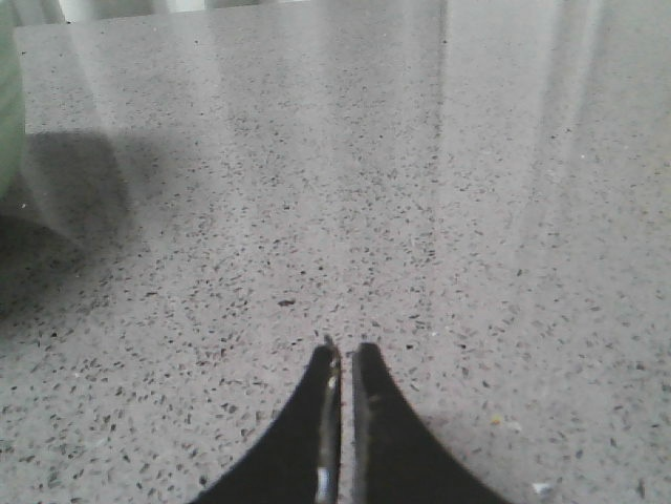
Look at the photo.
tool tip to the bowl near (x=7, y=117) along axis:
0.11 m
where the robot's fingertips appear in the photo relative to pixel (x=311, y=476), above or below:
above
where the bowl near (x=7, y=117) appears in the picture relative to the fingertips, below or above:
above
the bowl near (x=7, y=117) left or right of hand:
left
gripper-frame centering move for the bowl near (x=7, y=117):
left: 0.13 m / up: 0.05 m
